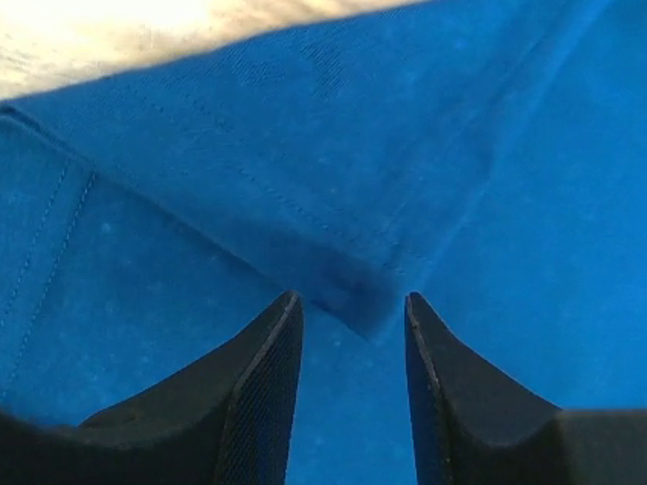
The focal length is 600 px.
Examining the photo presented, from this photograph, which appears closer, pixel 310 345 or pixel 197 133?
pixel 197 133

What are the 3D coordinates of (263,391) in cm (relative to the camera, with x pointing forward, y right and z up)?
(10.2, -1.0, -2.5)

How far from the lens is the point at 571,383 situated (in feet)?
0.64

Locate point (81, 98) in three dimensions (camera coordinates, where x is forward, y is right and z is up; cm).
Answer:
(14.5, -5.7, 3.4)

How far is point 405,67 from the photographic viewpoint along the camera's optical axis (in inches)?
6.20

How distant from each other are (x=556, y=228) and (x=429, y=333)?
8.6cm

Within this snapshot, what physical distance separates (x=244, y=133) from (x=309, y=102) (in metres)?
0.02

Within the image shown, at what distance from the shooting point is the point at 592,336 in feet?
0.63

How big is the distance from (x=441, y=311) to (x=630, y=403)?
0.08 meters

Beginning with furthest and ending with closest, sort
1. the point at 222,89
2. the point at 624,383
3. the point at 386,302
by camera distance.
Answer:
the point at 624,383, the point at 386,302, the point at 222,89

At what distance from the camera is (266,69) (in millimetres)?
152

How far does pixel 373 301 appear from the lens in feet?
0.57

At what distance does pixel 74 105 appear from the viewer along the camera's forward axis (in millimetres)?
144

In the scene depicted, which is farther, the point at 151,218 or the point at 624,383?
the point at 624,383

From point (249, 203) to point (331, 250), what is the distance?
0.086ft

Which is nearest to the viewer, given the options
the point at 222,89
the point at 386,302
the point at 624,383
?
the point at 222,89

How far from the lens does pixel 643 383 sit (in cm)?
20.1

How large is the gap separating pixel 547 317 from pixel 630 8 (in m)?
0.10

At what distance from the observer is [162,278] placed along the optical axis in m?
0.16

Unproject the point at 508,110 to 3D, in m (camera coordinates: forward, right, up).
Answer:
(0.164, 0.052, 0.037)

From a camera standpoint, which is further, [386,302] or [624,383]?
[624,383]

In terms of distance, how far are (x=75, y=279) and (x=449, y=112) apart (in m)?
0.11

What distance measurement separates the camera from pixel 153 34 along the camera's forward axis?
0.483ft
